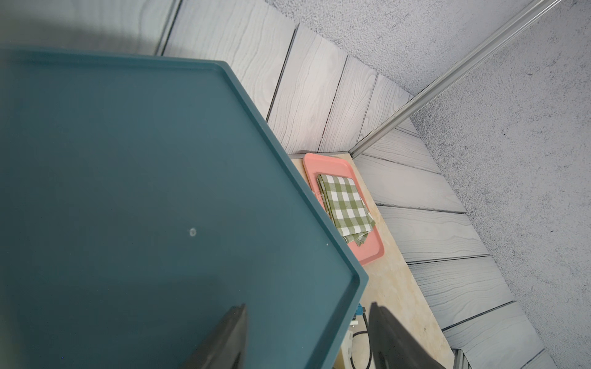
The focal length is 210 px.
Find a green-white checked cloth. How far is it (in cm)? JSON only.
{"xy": [345, 208], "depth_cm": 55.3}
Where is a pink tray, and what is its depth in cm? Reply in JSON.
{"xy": [319, 164], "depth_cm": 57.3}
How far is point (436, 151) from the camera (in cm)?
64.7
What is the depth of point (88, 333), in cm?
7.7
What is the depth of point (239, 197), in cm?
13.3
